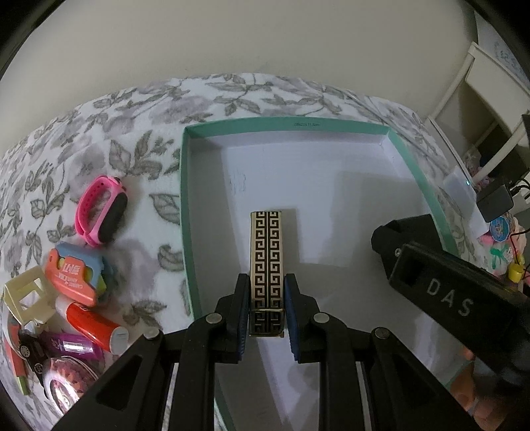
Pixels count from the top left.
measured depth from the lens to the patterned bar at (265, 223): 13 centimeters
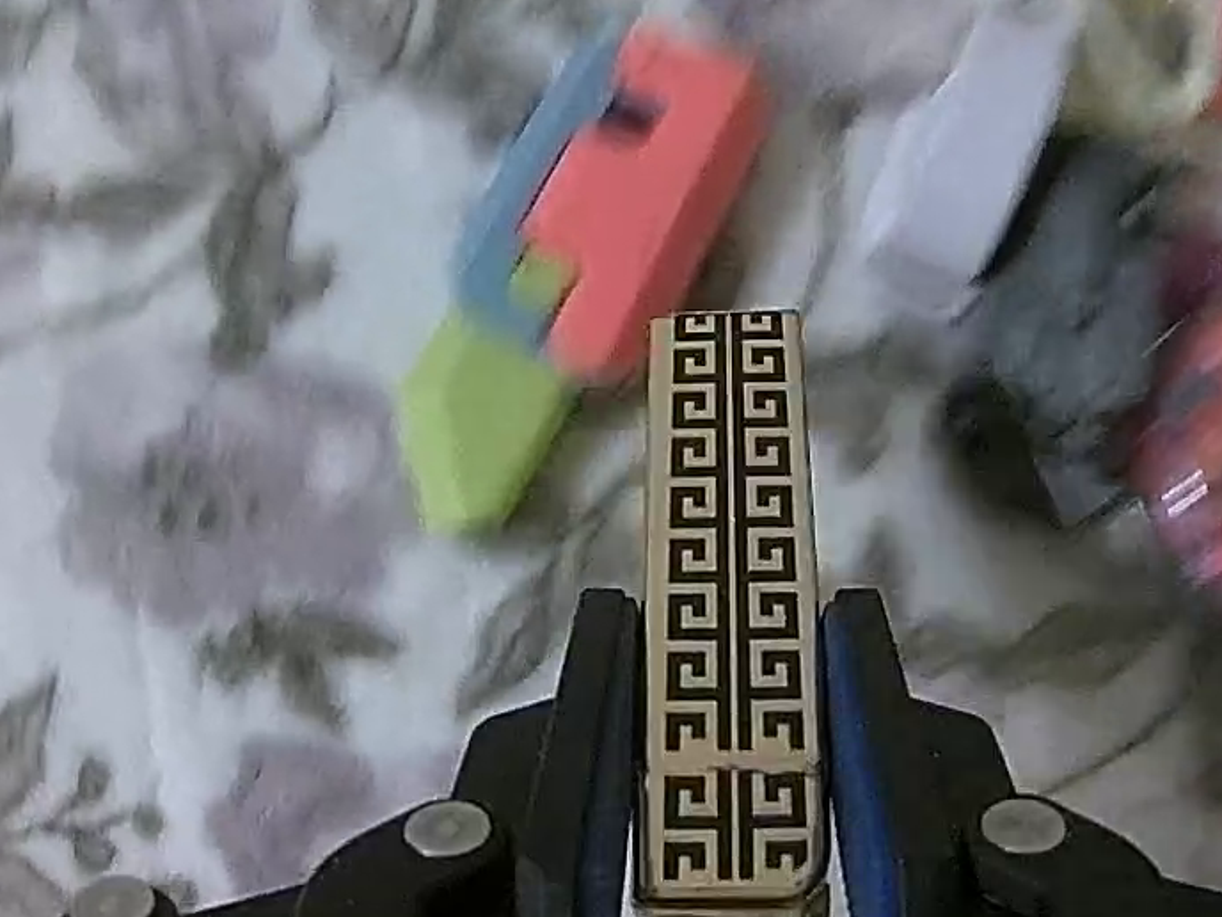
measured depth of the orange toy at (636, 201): 20 centimeters
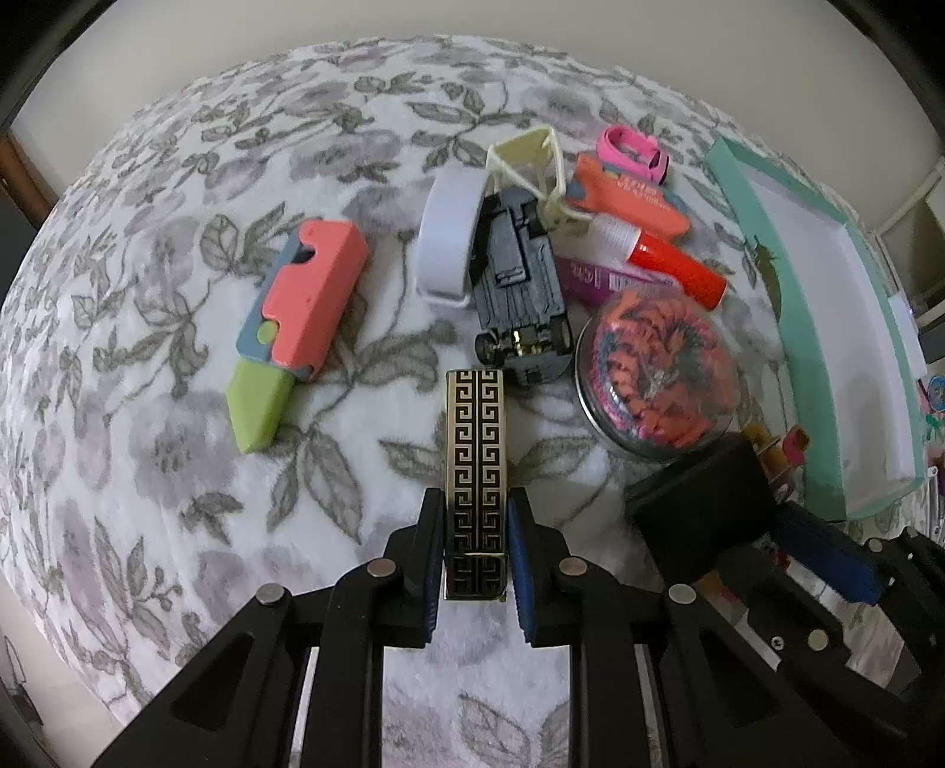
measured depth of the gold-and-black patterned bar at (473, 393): 13 centimeters
